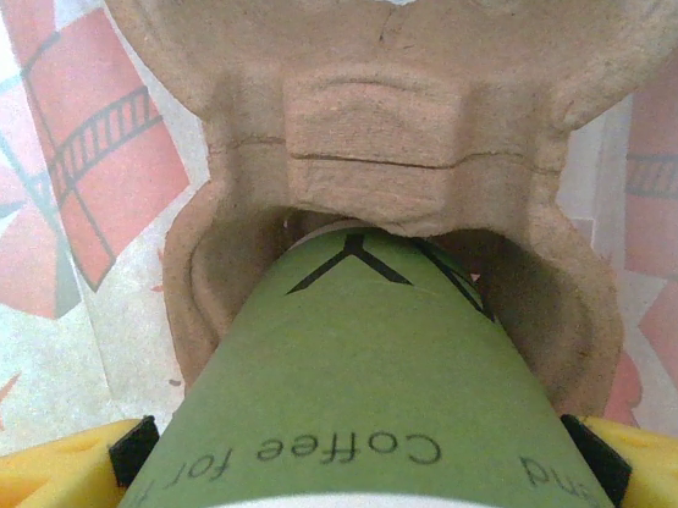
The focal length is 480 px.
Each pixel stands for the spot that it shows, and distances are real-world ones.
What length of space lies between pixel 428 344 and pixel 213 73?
0.201ft

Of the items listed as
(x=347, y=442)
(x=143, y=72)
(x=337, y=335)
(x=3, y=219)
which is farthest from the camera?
(x=3, y=219)

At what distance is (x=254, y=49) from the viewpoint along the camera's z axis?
0.09 metres

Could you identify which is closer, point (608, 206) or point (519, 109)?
point (519, 109)

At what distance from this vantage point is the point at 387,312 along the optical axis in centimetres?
8.2

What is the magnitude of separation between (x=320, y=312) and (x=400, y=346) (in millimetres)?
16

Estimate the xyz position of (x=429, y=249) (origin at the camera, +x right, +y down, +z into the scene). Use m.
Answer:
(0.022, -0.001, 0.115)

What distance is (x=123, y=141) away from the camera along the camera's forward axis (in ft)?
0.46

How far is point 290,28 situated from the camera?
101 mm

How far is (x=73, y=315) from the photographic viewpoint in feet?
0.56

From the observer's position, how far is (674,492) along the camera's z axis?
6.0cm

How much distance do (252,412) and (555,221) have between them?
0.06m

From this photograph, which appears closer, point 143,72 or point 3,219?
point 143,72

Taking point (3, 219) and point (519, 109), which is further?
point (3, 219)

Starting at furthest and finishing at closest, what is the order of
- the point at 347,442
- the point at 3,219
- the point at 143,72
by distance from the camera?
the point at 3,219 → the point at 143,72 → the point at 347,442

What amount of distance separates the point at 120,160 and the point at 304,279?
3.20 inches

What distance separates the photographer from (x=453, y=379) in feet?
0.23

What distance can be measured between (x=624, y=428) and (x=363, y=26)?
0.09m

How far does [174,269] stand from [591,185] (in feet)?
0.39

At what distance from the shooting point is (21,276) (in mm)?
163

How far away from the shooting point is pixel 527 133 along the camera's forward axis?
0.08 meters

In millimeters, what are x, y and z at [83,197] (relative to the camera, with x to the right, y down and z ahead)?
(-79, -17, 149)

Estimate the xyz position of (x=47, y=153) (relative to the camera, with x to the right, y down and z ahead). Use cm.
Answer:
(-8.6, -3.0, 14.3)
